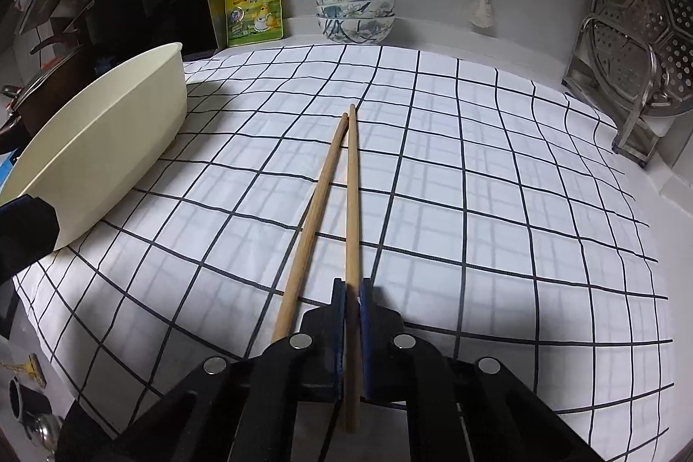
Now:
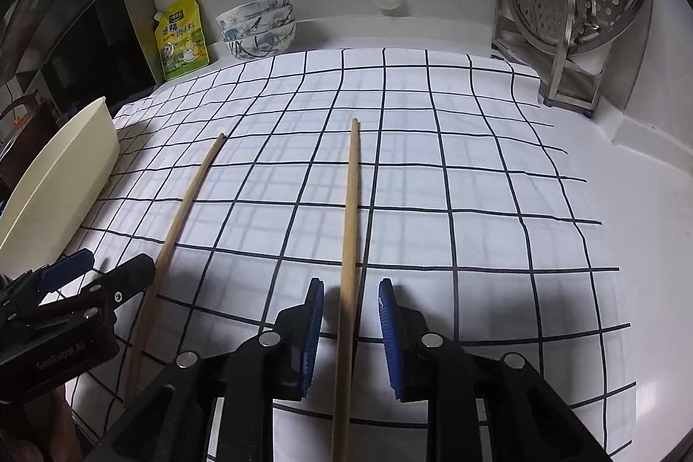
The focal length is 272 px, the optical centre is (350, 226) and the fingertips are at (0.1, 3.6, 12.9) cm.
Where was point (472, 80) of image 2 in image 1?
[566, 118]
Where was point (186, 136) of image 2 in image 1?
[287, 106]
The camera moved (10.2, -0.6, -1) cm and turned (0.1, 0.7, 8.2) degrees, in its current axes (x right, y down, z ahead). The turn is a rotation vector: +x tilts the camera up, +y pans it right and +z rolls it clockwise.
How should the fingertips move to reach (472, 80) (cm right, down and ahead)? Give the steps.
Match in image 1: (566, 118)
Lens distortion: too large to triangulate
Depth by eye ≈ 23.9 cm
Right of the camera ≈ 13.1 cm
Down from the camera ≈ -15.7 cm
From the fingertips = (right, down, depth) - fingertips = (13.1, -15.7, 23.9) - (0.1, 3.6, 12.9) = (13.0, -19.3, 11.0) cm
Is that point where the fingertips would close? no
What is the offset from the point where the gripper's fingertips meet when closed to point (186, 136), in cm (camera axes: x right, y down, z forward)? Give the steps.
Match in image 1: (287, 106)
Lens distortion: too large to triangulate
Depth by eye ≈ 24.7 cm
Right of the camera ≈ -18.0 cm
Down from the camera ≈ -9.8 cm
From the fingertips = (right, down, depth) - fingertips = (-18.0, -9.8, 24.7) - (0.1, 3.6, 12.9) = (-18.1, -13.4, 11.8) cm
Is that point where the fingertips would close? no
